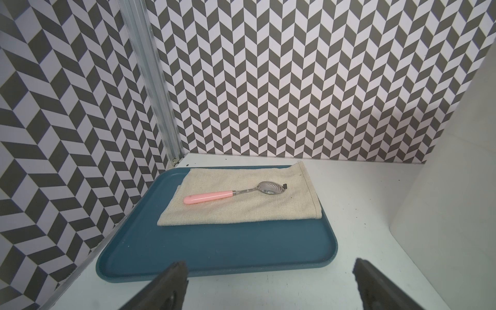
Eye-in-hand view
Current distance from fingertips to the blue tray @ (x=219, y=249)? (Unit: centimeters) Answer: Roughly 17 centimetres.
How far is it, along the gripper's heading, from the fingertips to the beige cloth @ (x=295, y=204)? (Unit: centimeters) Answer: Roughly 17 centimetres.
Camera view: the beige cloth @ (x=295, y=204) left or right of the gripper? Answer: Right.
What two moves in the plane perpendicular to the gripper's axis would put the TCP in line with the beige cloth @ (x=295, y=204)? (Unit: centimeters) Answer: Right by 6 centimetres, down by 10 centimetres.
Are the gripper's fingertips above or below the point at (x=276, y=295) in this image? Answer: Above.
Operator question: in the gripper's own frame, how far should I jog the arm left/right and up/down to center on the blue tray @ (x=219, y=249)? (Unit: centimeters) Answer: Left by 6 centimetres, down by 12 centimetres.
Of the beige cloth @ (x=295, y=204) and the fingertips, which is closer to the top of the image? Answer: The beige cloth @ (x=295, y=204).
